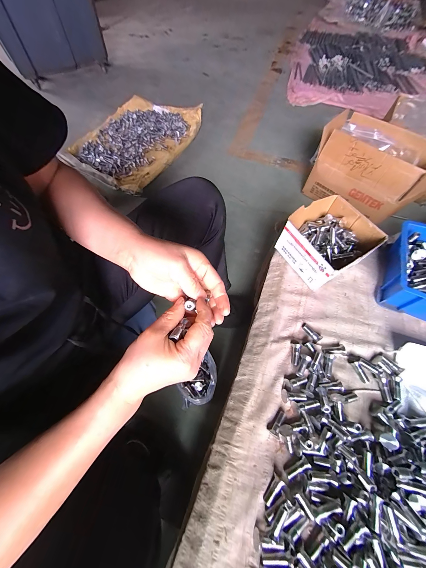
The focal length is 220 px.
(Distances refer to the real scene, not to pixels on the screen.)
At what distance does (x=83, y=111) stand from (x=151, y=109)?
0.461 meters

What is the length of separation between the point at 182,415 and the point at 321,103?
200.7 centimetres

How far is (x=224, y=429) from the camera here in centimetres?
33.7

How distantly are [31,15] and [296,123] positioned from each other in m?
1.581

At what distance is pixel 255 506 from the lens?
0.925 ft

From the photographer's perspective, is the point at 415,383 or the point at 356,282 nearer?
the point at 415,383

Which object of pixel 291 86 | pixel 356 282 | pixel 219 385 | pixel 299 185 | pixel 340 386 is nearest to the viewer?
pixel 340 386

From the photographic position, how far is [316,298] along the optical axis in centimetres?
43.2

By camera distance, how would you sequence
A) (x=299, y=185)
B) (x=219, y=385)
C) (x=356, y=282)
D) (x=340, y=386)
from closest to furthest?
(x=340, y=386), (x=356, y=282), (x=219, y=385), (x=299, y=185)

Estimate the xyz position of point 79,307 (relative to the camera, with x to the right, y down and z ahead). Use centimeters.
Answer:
(-20.3, 3.6, 33.1)

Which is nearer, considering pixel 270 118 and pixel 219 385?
pixel 219 385

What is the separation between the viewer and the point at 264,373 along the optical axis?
1.177ft

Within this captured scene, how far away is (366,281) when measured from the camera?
1.516 feet

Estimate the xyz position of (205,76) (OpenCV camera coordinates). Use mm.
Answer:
(-61, -1575, 1653)

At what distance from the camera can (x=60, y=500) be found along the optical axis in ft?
0.628

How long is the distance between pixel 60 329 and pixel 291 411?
36.0 cm

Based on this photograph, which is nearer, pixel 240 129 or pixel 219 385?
pixel 219 385

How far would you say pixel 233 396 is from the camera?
36.0 centimetres

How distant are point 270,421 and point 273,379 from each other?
0.195 ft

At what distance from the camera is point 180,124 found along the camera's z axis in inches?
49.39

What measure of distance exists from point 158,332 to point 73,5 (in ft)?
7.184

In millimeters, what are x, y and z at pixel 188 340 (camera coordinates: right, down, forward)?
(-25, 55, 214)

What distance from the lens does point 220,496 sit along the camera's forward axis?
289mm
